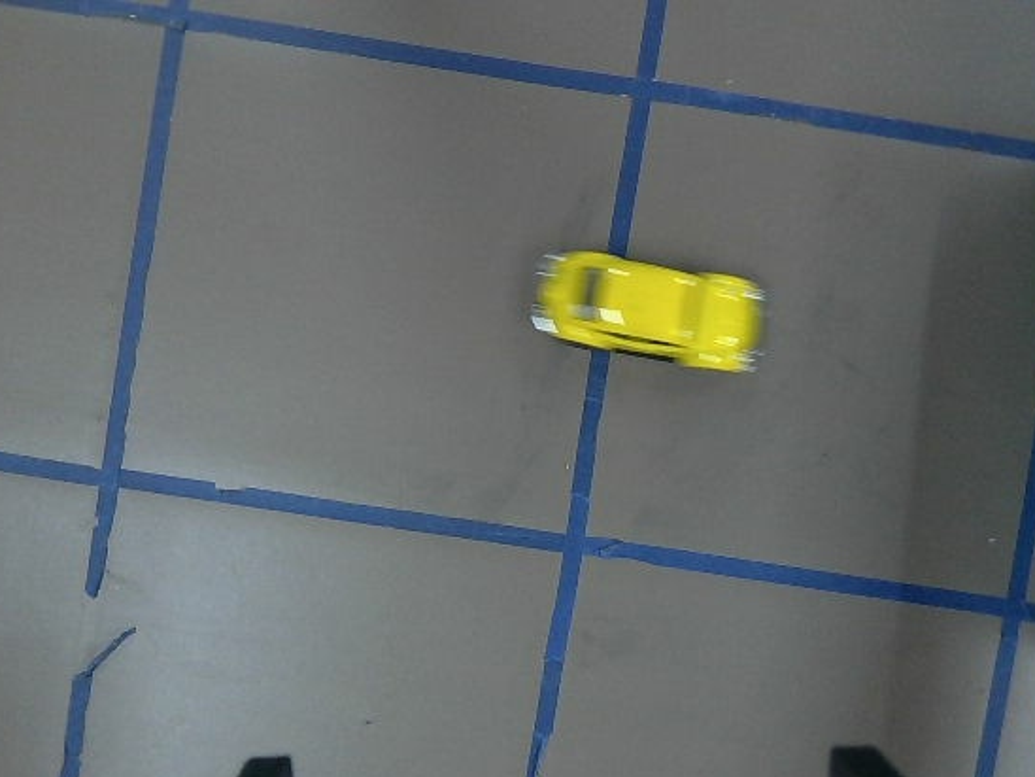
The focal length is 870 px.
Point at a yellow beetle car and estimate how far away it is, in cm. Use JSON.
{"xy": [597, 301], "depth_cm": 43.9}
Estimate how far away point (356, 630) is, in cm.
46.5
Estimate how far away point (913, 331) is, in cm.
46.0
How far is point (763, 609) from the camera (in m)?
0.466
